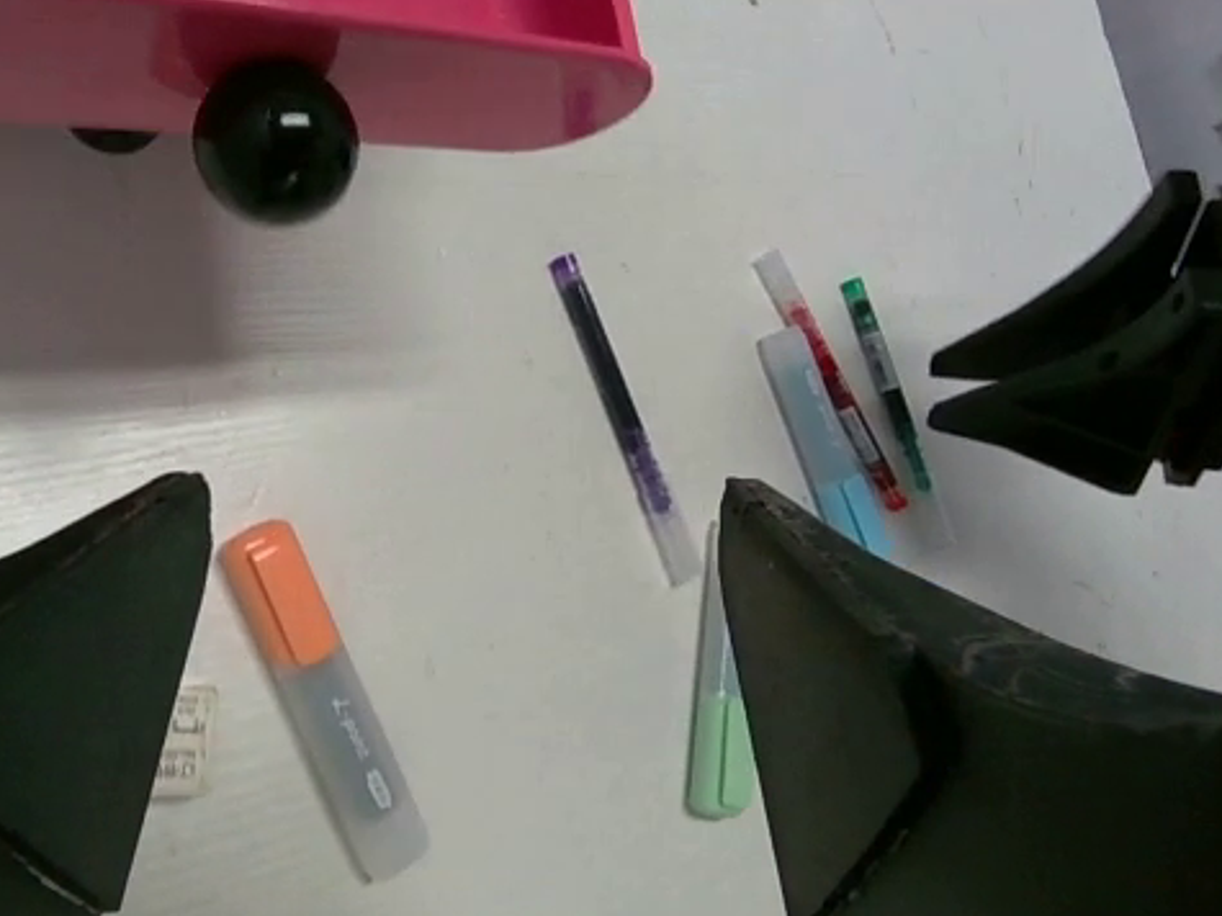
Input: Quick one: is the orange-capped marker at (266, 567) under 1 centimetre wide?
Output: no
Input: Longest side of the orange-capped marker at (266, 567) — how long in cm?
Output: 12.0
